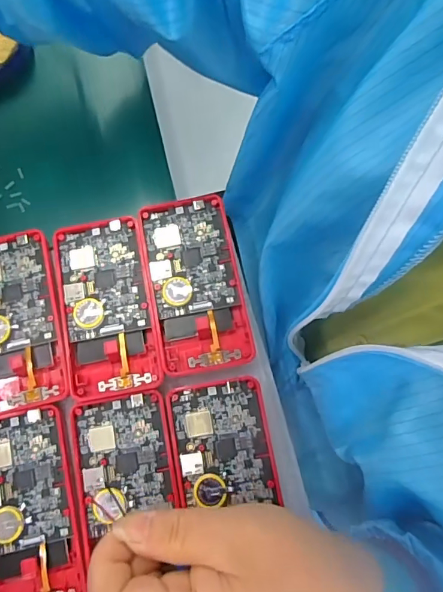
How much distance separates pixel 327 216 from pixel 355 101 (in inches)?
2.16

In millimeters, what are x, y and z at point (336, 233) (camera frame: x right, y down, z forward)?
(61, -33, 245)

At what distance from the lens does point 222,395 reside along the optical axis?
0.964ft

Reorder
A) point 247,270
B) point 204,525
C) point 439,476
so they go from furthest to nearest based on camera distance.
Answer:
point 247,270
point 439,476
point 204,525

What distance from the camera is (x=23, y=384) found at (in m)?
0.291

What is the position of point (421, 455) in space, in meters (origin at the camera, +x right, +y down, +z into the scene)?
(0.091, 0.073, 0.212)

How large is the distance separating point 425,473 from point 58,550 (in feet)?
0.710

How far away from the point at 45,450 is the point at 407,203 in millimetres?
251

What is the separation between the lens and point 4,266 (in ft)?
1.009

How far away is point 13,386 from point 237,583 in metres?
0.194

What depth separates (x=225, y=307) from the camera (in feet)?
1.005

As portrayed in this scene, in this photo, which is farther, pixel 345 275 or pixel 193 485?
pixel 193 485

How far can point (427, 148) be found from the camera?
0.176 m

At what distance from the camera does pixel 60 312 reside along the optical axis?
0.980 feet

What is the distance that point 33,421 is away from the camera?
284mm

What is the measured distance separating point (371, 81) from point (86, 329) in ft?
0.707

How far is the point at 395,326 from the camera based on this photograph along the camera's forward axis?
237 mm

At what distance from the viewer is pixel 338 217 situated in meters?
0.235

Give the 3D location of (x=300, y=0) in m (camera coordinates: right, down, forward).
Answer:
(0.035, -0.132, 0.208)

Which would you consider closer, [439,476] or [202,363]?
[439,476]

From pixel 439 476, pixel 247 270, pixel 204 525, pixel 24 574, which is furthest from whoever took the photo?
pixel 247 270

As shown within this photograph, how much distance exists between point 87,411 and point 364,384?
6.76 inches
